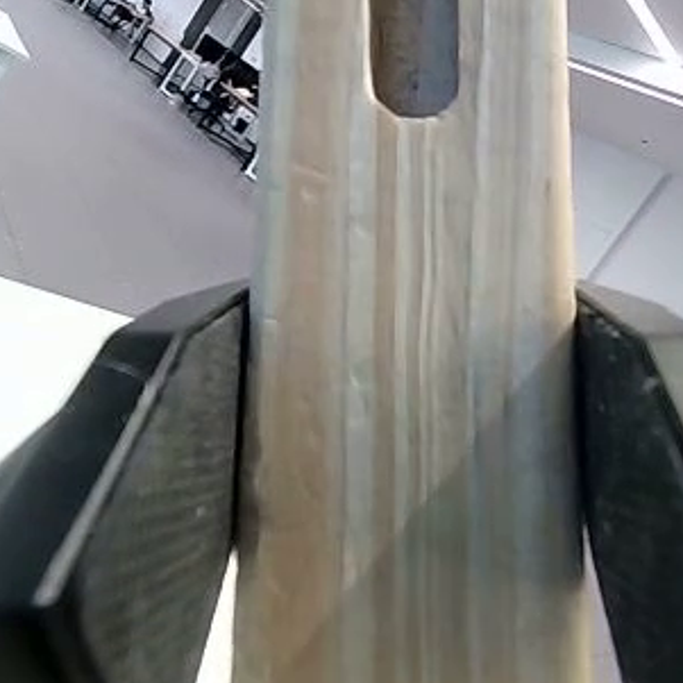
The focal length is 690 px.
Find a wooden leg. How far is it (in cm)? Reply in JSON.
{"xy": [409, 593], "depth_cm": 8.0}
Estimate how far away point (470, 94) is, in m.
0.091
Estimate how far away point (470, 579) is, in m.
0.080
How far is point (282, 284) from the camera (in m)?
0.086
